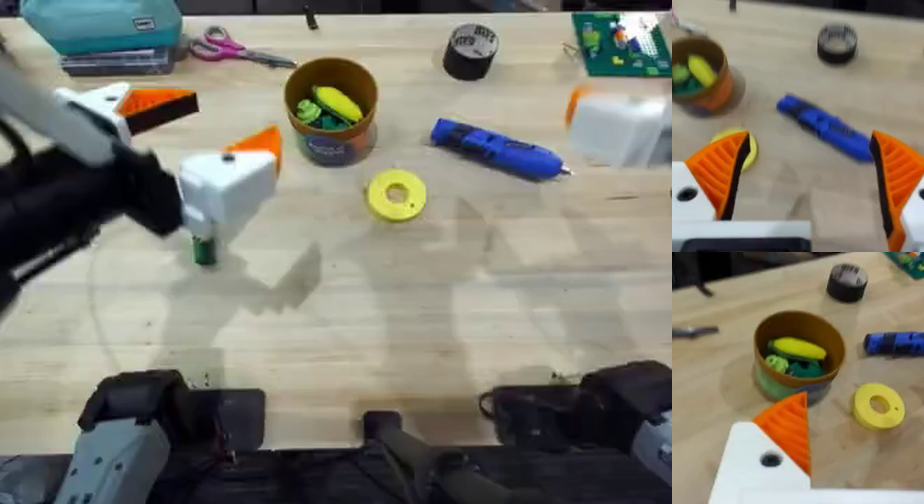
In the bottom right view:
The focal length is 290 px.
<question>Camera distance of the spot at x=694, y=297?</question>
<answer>I'd estimate 0.60 m.</answer>
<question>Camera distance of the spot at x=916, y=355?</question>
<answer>I'd estimate 0.60 m.</answer>
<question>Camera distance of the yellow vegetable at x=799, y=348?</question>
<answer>I'd estimate 0.46 m.</answer>
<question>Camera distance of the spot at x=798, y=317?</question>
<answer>I'd estimate 0.48 m.</answer>
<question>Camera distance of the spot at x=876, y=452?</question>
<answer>I'd estimate 0.45 m.</answer>
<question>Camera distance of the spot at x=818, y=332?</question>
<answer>I'd estimate 0.49 m.</answer>
